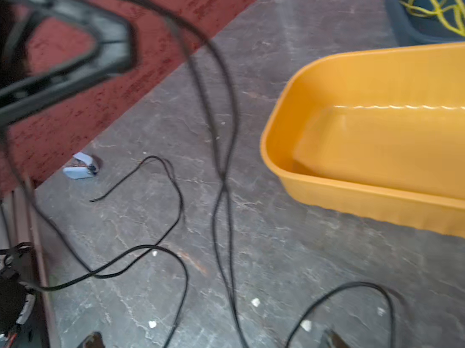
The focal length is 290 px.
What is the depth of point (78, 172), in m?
0.514
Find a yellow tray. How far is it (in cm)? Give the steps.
Position in the image: (461, 139)
Edge pixels: (439, 44), (439, 232)
Size in the image = 232 - 44 = 188 px
Actual size ≈ 16.7 cm
Distance from the camera = focal length · actual size / size in the image = 290 · 16.7 / 188 = 25.8 cm
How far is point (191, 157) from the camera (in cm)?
43.4
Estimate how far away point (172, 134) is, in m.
0.485
